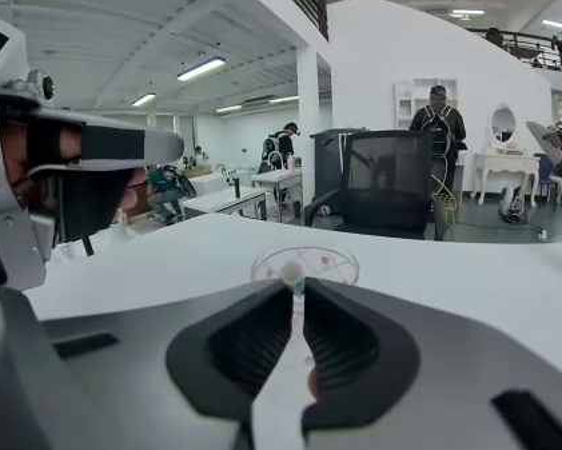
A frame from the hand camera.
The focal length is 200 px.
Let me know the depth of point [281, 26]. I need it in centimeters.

169.5 cm from the camera.

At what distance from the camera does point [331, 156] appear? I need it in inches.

92.0 in, roughly.

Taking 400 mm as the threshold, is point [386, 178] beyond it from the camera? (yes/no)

Yes.

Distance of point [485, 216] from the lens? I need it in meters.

It's 2.016 m away.

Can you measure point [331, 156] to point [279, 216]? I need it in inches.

Somewhere around 43.9 in.

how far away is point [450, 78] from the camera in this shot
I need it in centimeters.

200.7 cm from the camera.

